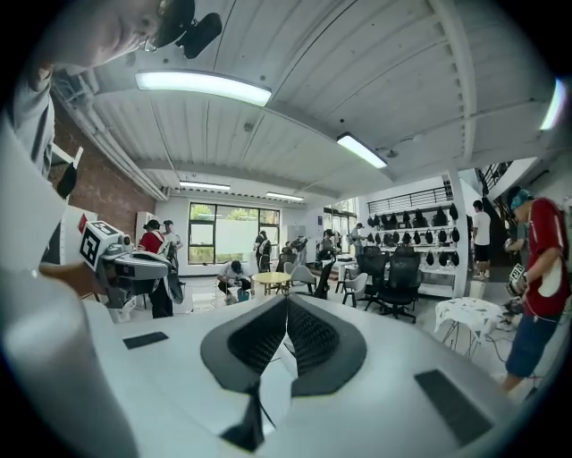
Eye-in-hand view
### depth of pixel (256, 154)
2.36 meters

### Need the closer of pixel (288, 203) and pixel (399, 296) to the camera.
Pixel (399, 296)

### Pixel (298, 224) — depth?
5.73 meters

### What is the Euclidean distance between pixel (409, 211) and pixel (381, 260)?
1.45 meters

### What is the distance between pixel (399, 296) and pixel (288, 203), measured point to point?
4.81 meters

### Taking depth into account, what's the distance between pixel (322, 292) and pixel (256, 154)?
2.54 meters

